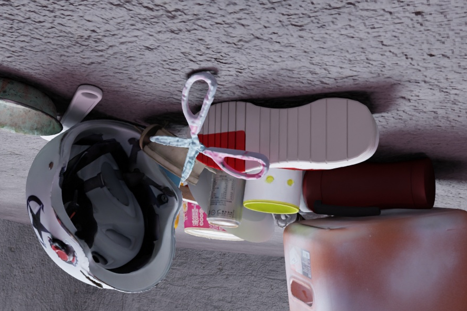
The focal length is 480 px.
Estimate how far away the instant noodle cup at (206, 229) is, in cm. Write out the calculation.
Edges: (183, 201), (234, 240)
Real size across the line of sight ≈ 14.2 cm
Apparent size = √((234 - 183)² + (240 - 201)²) = 64 px
Depth = focal length · real size / apparent size = 480 · 14.2 / 64 = 106.5 cm
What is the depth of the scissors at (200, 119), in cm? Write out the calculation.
Edges: (190, 75), (257, 179)
Real size across the line of sight ≈ 14.9 cm
Apparent size = √((257 - 190)² + (179 - 75)²) = 124 px
Depth = focal length · real size / apparent size = 480 · 14.9 / 124 = 57.7 cm
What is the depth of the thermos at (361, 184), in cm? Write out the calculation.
Edges: (303, 195), (435, 183)
Real size across the line of sight ≈ 20.9 cm
Apparent size = √((435 - 303)² + (195 - 183)²) = 133 px
Depth = focal length · real size / apparent size = 480 · 20.9 / 133 = 75.4 cm
